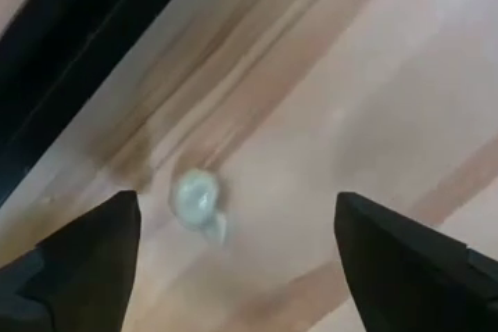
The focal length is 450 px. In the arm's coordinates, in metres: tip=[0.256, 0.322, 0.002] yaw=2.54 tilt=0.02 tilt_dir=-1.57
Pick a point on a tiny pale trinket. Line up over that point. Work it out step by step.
Tiny pale trinket: at (197, 202)
Spot straight below the gripper: (242, 202)
Gap right in the picture ≈ -0.012 m
Gap up in the picture ≈ 0.000 m
Picture right, in the arm's axes = (cos(yaw), sin(yaw)) = (cos(2.54), sin(2.54)) = (-0.824, 0.566)
Picture up, in the arm's axes = (-sin(yaw), cos(yaw)) = (-0.566, -0.824)
Move = gap right · picture right + gap up · picture up = -0.012 · (-0.824, 0.566) + 0.000 · (-0.566, -0.824) = (0.010, -0.007) m
New position = tip + move = (0.256, 0.322) + (0.010, -0.007) = (0.266, 0.315) m
Length of the move = √(0.010² + (-0.007)²) = 0.012 m
Lined up to begin with (within 0.02 m)? 0.012 < 0.02, so yes
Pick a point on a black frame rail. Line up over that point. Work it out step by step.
Black frame rail: at (76, 50)
Spot straight below the gripper: (242, 202)
Gap right in the picture ≈ -0.037 m
Gap up in the picture ≈ 0.040 m
Picture right, in the arm's axes = (cos(yaw), sin(yaw)) = (cos(2.54), sin(2.54)) = (-0.824, 0.566)
Picture up, in the arm's axes = (-sin(yaw), cos(yaw)) = (-0.566, -0.824)
Move = gap right · picture right + gap up · picture up = -0.037 · (-0.824, 0.566) + 0.040 · (-0.566, -0.824) = (0.008, -0.054) m
New position = tip + move = (0.256, 0.322) + (0.008, -0.054) = (0.264, 0.268) m
Length of the move = √(0.008² + (-0.054)²) = 0.055 m
Lined up to begin with (within 0.02 m)? 0.055 ≥ 0.02, so no
